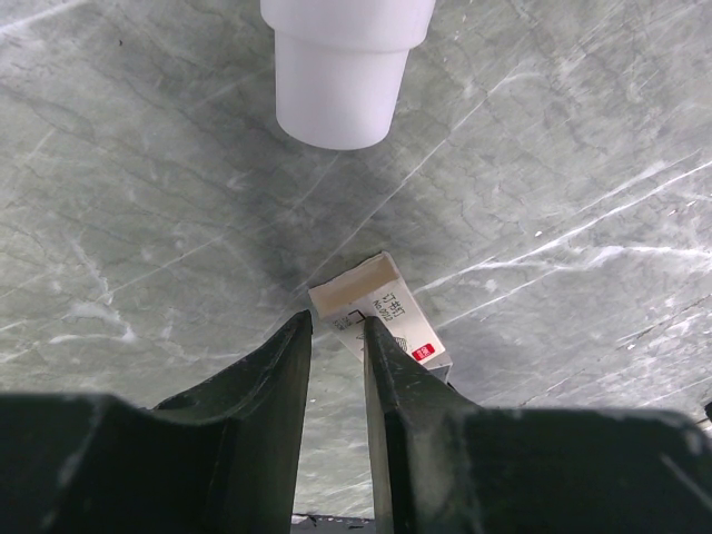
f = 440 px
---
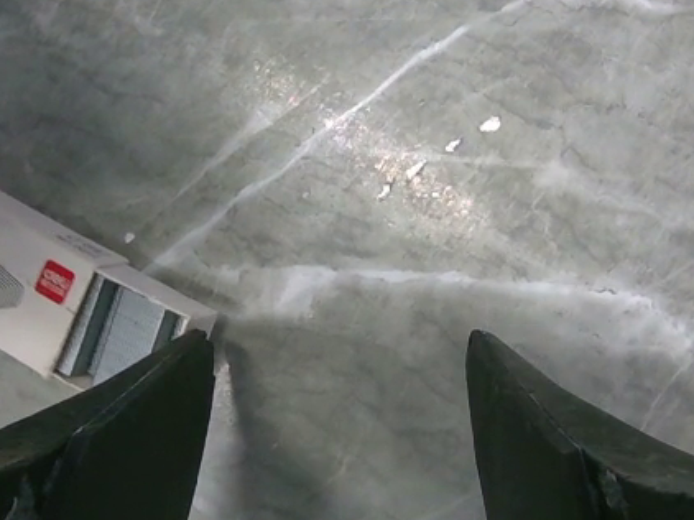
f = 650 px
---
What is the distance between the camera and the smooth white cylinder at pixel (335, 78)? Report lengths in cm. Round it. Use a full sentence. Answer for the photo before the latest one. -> Looking through the camera, the smooth white cylinder at pixel (335, 78) is about 8 cm away.
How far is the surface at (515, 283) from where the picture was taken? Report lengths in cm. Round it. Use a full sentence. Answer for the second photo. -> The range from the camera to the surface at (515, 283) is 15 cm.
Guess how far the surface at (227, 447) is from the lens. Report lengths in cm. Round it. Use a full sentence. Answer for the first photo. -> Along the camera's viewing axis, the surface at (227, 447) is 6 cm out.
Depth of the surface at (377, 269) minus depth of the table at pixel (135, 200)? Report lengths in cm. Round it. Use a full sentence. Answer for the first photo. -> Along the optical axis, the surface at (377, 269) lies beyond the table at pixel (135, 200) by 4 cm.
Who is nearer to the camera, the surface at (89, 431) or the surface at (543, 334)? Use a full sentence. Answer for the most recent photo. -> In the comparison between the surface at (89, 431) and the surface at (543, 334), the closer to the camera is the surface at (89, 431).
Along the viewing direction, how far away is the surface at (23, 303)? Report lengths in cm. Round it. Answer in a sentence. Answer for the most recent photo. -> The camera's distance to the surface at (23, 303) comes out to 15 cm.
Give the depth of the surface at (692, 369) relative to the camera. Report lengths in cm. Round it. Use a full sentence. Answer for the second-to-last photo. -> The range from the camera to the surface at (692, 369) is 35 cm.
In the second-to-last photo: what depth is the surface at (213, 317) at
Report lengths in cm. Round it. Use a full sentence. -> Measured from the camera, the surface at (213, 317) is 15 cm away.
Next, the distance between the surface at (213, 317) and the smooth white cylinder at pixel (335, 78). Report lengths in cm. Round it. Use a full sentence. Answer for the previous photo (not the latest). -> The straight-line distance between the surface at (213, 317) and the smooth white cylinder at pixel (335, 78) is 10 cm.
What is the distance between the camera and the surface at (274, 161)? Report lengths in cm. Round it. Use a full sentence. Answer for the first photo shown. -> In camera coordinates, the surface at (274, 161) has a depth of 12 cm.
